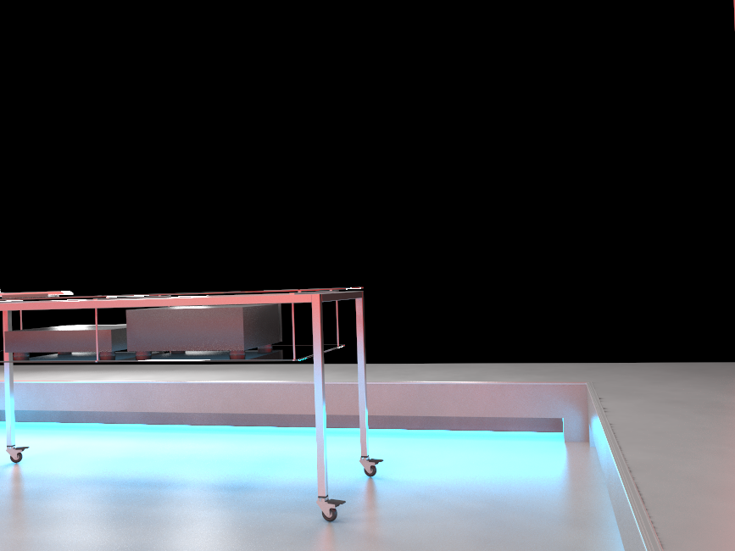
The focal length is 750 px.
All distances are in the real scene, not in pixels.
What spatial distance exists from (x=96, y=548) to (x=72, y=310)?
2963 millimetres

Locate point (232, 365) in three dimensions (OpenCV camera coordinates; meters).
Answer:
(-0.79, 0.53, 4.38)

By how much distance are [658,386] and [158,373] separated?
8.30 feet

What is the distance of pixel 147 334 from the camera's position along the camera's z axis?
2.53 metres

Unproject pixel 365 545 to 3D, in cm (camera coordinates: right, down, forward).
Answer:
(0, 72, 201)

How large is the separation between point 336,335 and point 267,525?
2152 millimetres

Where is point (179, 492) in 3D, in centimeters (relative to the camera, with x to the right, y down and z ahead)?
(-65, 75, 258)

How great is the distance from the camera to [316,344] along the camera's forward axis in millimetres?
2223

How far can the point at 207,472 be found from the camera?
9.35 feet

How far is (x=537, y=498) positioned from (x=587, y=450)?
74cm

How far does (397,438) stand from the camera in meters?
3.39

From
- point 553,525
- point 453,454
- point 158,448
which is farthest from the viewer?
point 158,448

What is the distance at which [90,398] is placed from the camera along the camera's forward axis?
3782mm

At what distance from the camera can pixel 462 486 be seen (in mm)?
2562

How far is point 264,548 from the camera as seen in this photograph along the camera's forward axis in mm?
1998

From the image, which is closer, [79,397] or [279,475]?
[279,475]

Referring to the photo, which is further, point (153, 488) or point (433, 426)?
point (433, 426)

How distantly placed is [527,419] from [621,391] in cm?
60

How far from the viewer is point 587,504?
2327mm

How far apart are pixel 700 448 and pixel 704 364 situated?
6.64 feet

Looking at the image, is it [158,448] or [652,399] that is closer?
[652,399]

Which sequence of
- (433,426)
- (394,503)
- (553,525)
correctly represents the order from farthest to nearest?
(433,426)
(394,503)
(553,525)

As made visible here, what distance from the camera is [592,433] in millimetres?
2894
